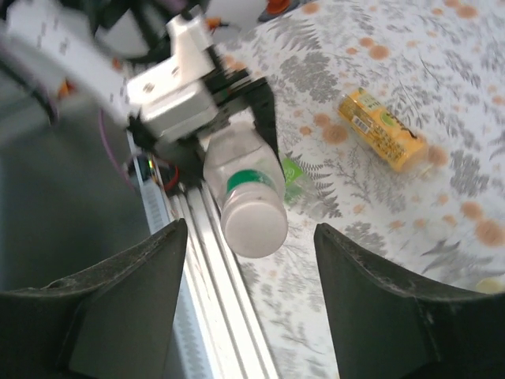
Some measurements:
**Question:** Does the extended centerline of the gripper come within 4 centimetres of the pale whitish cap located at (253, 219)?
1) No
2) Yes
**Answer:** 2)

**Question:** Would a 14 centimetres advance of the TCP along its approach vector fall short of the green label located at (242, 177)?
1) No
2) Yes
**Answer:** 1)

